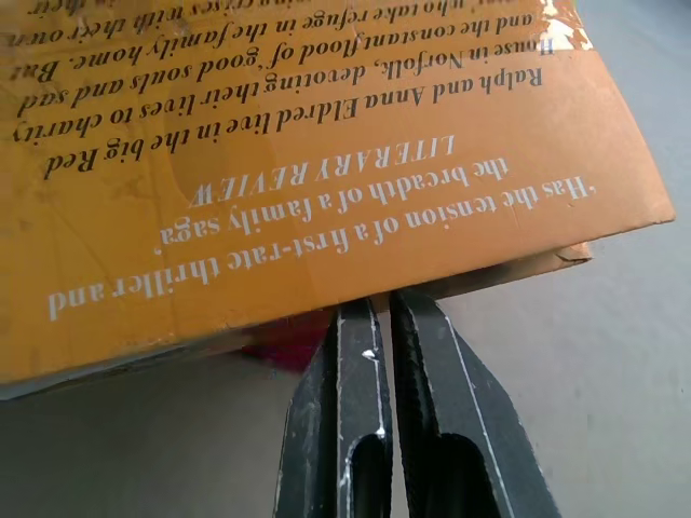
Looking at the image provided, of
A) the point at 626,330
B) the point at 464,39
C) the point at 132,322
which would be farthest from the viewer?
the point at 626,330

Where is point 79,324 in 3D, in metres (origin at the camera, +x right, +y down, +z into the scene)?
(-0.050, 0.013, 0.081)

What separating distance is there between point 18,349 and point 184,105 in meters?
0.061

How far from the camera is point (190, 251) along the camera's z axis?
3.40 inches

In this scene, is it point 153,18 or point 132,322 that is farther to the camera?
point 153,18

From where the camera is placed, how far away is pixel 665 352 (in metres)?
0.150

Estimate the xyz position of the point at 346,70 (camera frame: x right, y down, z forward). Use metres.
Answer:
(0.001, -0.045, 0.101)

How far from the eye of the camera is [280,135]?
0.095 metres

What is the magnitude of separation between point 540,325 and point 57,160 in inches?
5.85

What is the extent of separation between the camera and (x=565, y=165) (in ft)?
0.317

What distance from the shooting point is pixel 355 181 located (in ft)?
0.303

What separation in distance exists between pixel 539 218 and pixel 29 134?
0.376ft

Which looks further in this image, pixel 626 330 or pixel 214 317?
pixel 626 330

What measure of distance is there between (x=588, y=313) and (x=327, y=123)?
11.8 cm

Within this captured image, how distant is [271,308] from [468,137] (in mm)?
58

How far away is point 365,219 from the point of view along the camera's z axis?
0.090 metres

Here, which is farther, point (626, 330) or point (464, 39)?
point (626, 330)

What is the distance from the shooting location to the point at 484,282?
4.25 inches

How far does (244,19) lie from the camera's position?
0.105 meters

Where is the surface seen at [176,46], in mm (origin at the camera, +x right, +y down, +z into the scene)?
(-40, -51, 102)

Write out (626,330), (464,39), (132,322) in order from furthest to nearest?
(626,330)
(464,39)
(132,322)

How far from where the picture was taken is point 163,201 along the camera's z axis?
90 mm

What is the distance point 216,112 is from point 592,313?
0.462 feet
